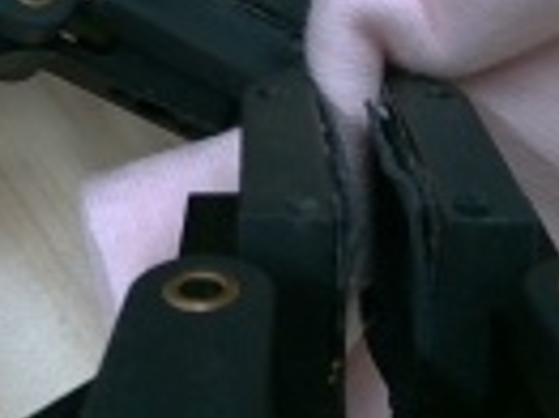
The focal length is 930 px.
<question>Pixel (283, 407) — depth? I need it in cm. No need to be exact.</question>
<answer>8</answer>
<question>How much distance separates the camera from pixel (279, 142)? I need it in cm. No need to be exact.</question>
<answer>8</answer>
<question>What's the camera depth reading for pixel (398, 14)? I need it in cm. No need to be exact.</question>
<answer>9</answer>
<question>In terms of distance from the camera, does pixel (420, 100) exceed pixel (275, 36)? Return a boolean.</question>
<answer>false</answer>
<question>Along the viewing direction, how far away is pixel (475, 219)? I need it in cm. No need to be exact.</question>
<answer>7</answer>
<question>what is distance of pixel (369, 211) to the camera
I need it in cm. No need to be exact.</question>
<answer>9</answer>
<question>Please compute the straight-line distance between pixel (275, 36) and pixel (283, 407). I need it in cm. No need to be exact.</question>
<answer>5</answer>
